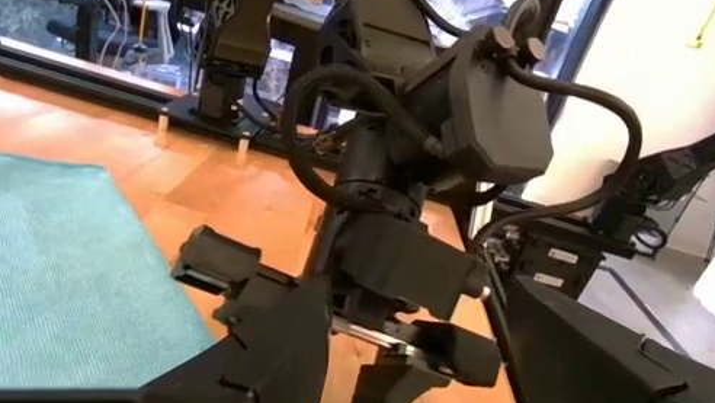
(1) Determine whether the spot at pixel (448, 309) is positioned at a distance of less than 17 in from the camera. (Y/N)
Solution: Y
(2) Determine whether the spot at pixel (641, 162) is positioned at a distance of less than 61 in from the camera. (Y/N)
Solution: Y
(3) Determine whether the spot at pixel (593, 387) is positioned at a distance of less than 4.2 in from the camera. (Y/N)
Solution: Y
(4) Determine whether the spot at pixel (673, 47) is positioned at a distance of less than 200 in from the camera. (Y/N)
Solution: Y
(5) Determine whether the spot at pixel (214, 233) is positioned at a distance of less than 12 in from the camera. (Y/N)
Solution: Y
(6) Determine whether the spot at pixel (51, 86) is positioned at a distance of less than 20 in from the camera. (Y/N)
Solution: N
